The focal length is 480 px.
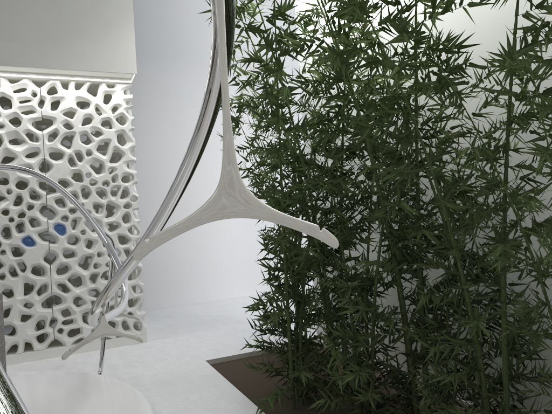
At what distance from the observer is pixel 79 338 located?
18.6 feet

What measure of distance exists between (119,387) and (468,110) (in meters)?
3.27

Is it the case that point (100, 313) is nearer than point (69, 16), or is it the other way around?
point (100, 313)

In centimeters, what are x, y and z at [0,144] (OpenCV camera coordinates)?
(-358, -81, 620)

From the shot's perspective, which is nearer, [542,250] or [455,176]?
[455,176]

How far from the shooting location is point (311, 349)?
370cm

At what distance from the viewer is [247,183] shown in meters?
8.77

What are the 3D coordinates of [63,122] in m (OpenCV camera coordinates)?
(-2.43, -0.97, 5.47)

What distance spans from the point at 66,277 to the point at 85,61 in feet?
7.88

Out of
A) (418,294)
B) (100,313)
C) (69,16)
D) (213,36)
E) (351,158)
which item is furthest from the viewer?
(69,16)

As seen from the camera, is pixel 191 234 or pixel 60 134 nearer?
pixel 60 134

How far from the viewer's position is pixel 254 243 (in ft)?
28.8

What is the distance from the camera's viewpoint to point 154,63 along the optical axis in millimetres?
8175

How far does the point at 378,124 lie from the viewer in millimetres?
2475

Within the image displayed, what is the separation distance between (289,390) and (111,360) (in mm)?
2401

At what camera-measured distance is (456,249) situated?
8.49 ft

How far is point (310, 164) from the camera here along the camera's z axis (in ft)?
11.9

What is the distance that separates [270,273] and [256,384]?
1084 mm

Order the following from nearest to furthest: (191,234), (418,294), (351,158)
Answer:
(418,294), (351,158), (191,234)

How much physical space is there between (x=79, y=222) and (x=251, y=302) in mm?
3422

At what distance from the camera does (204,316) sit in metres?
7.07

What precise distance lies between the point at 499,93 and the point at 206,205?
55.7 inches

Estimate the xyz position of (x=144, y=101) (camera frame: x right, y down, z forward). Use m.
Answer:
(-2.22, -1.79, 8.07)
